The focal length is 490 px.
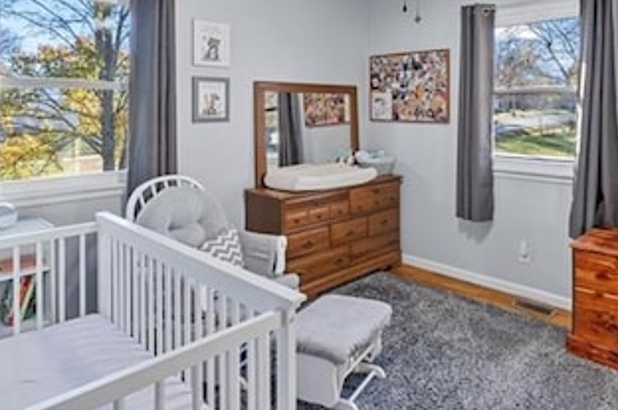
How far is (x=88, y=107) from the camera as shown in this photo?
3.16m

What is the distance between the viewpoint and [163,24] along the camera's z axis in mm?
3080

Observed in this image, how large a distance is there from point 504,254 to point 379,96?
1.76m

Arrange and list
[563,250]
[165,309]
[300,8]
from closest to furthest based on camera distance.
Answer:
1. [165,309]
2. [563,250]
3. [300,8]

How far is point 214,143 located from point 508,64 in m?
2.20

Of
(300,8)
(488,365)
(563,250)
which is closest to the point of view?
(488,365)

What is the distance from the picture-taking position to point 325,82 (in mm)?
4127

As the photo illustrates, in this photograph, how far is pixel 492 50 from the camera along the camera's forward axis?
10.8ft

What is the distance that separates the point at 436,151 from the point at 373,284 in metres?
1.16

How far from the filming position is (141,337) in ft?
7.29

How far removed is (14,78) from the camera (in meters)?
2.89

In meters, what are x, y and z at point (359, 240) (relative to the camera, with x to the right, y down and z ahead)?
(0.45, 0.26, 4.00)

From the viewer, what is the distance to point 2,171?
2.96 meters

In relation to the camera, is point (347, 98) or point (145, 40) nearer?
point (145, 40)

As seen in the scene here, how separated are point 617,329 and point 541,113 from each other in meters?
1.52

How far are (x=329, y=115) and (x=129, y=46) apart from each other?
1.67 metres

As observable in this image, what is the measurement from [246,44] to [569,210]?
102 inches

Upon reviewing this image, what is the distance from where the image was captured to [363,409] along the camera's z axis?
7.92 feet

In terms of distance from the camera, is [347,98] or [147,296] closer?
[147,296]

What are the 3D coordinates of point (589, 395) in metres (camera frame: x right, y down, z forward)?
(1.35, 0.90, 2.28)

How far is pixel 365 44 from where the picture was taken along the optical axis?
4.33 m

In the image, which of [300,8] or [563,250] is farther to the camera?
[300,8]

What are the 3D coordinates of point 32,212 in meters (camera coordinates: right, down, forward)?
(-1.40, -0.01, 3.03)
